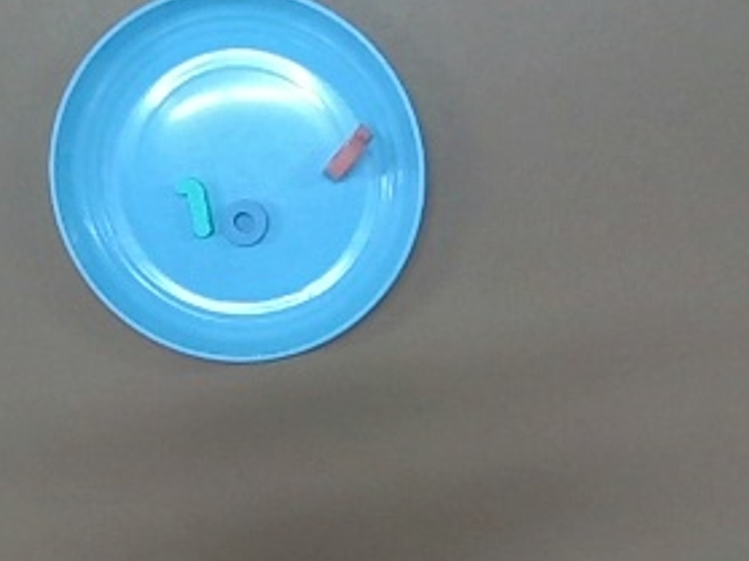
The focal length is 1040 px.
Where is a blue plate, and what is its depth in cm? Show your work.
Pixel: (210, 218)
Opposite edges: (52, 174), (425, 174)
Size in the image = 425 - 52 = 373 px
Physical size ≈ 19.6 cm
Distance = focal length × physical size / size in the image = 1040 × 19.6 / 373 = 54.6 cm
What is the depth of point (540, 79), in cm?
57.1
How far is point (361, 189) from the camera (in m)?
0.571
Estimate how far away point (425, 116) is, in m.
0.572
